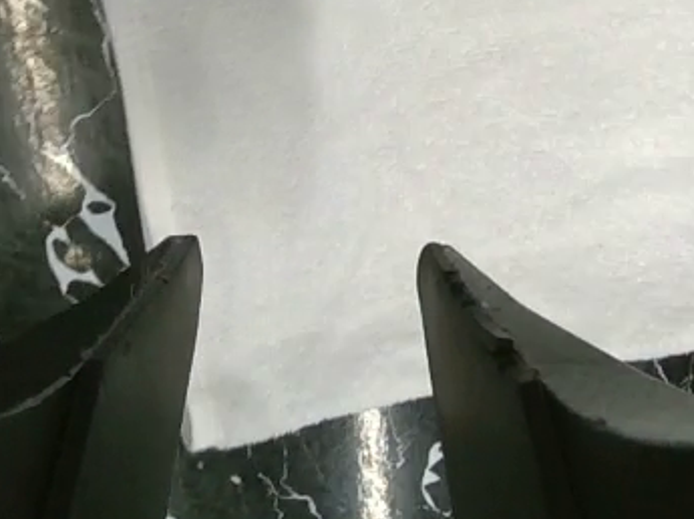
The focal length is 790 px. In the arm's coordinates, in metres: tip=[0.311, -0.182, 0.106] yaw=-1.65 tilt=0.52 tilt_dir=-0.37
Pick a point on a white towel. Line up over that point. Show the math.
White towel: at (634, 59)
Going straight down, the gripper lands at: (263, 116)
Error right in the image ≈ 0.113 m
Error up in the image ≈ 0.016 m
Image right, in the arm's axes = (cos(yaw), sin(yaw)) = (cos(-1.65), sin(-1.65)) = (-0.079, -0.997)
Image up, in the arm's axes = (-sin(yaw), cos(yaw)) = (0.997, -0.079)
Move = error right × image right + error up × image up = 0.113 × (-0.079, -0.997) + 0.016 × (0.997, -0.079) = (0.007, -0.114) m
New position = tip + move = (0.311, -0.182) + (0.007, -0.114) = (0.318, -0.296) m
Distance to move = √(0.007² + (-0.114)²) = 0.114 m
Lined up to begin with (within 0.02 m)? 0.114 ≥ 0.02, so no
